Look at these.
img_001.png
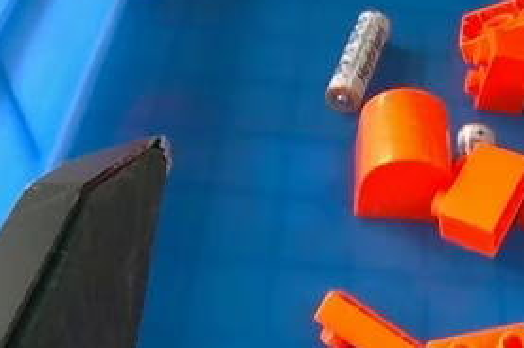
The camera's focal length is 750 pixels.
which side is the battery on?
Right
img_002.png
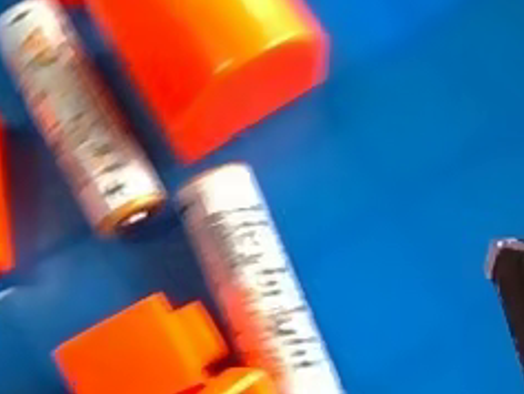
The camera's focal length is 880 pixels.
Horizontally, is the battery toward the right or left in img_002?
Left
